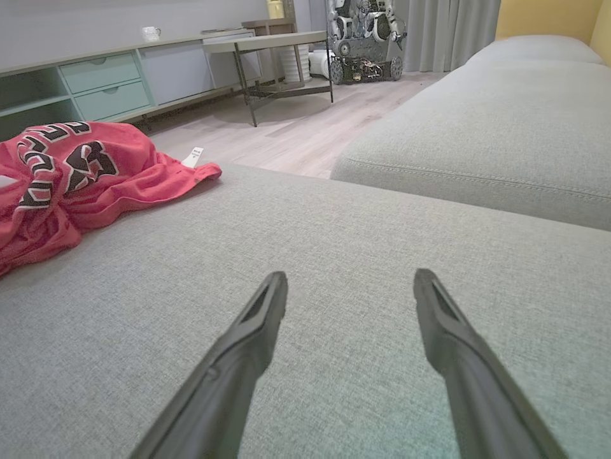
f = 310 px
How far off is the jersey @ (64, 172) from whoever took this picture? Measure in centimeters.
30.5 centimeters from the camera.
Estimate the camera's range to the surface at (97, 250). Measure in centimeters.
Close to 30.4 centimeters.
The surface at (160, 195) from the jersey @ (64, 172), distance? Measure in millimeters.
About 88 millimeters.
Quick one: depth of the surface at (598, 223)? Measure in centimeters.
Depth: 34.5 centimeters.
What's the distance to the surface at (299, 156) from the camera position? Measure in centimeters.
Estimated at 156.7 centimeters.
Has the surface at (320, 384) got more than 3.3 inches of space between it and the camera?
Yes.
